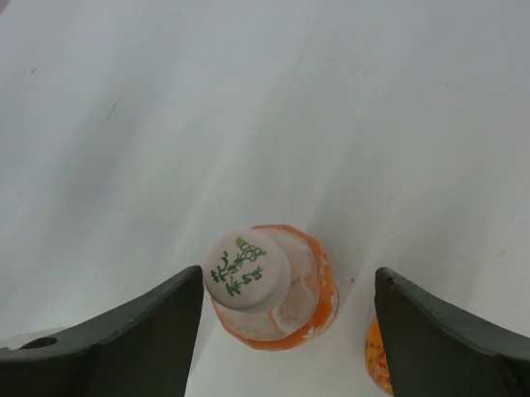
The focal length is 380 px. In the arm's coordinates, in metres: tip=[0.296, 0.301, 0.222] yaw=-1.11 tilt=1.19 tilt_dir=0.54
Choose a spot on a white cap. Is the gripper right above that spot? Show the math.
White cap: pixel (246, 268)
Going straight down, the gripper lands at: (287, 275)
Offset right in the picture ≈ -0.011 m
Offset up in the picture ≈ -0.001 m
Picture right, in the arm's axes = (cos(yaw), sin(yaw)) = (cos(-1.11), sin(-1.11)) = (0.445, -0.896)
Picture up, in the arm's axes = (-sin(yaw), cos(yaw)) = (0.896, 0.445)
Move = offset right · picture right + offset up · picture up = -0.011 · (0.445, -0.896) + (-0.001) · (0.896, 0.445) = (-0.006, 0.009) m
Target = tip + move = (0.296, 0.301) + (-0.006, 0.009) = (0.290, 0.310) m
Distance to move = √((-0.006)² + 0.009²) = 0.011 m
Lined up (within 0.02 m)? 0.011 < 0.02, so yes
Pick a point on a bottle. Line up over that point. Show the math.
Bottle: pixel (268, 277)
Going straight down, the gripper lands at: (287, 275)
Offset right in the picture ≈ -0.003 m
Offset up in the picture ≈ -0.004 m
Picture right, in the arm's axes = (cos(yaw), sin(yaw)) = (cos(-1.11), sin(-1.11)) = (0.445, -0.896)
Picture up, in the arm's axes = (-sin(yaw), cos(yaw)) = (0.896, 0.445)
Move = offset right · picture right + offset up · picture up = -0.003 · (0.445, -0.896) + (-0.004) · (0.896, 0.445) = (-0.005, 0.001) m
Target = tip + move = (0.296, 0.301) + (-0.005, 0.001) = (0.291, 0.302) m
Distance to move = √((-0.005)² + 0.001²) = 0.005 m
Already lined up (within 0.02 m)? 0.005 < 0.02, so yes
